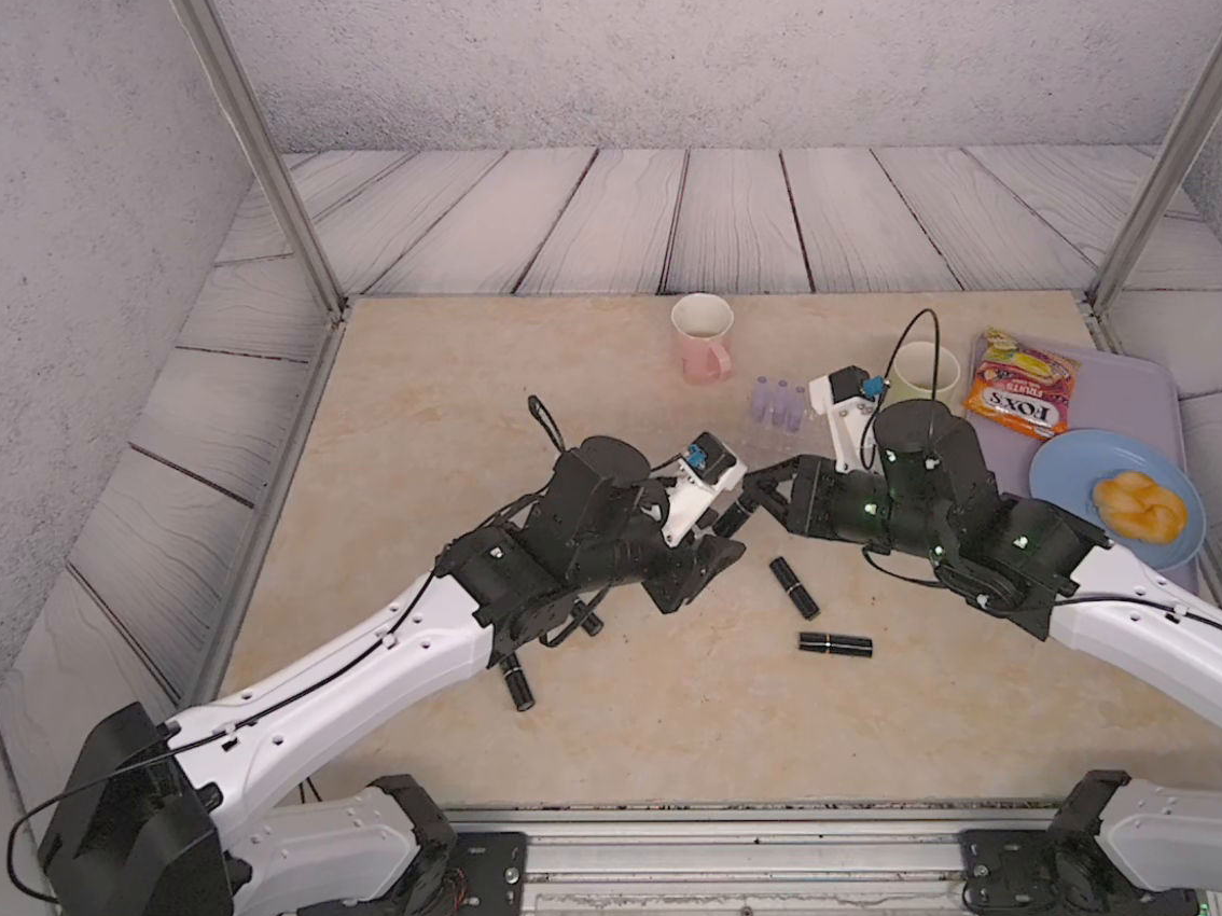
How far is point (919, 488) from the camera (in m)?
0.578
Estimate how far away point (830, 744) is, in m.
0.827
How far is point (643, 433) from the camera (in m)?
1.085
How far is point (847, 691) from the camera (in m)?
0.863
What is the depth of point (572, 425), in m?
1.089
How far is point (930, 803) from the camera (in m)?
0.811
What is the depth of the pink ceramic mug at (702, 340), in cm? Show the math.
Edges: (702, 292), (702, 387)
Real span ≈ 12.7 cm
Span in pixels = 387 − 292 = 95 px
Focal length ≈ 810 px
Distance from the camera = focal length × real span ÷ span in pixels = 810 × 12.7 ÷ 95 = 108.3 cm
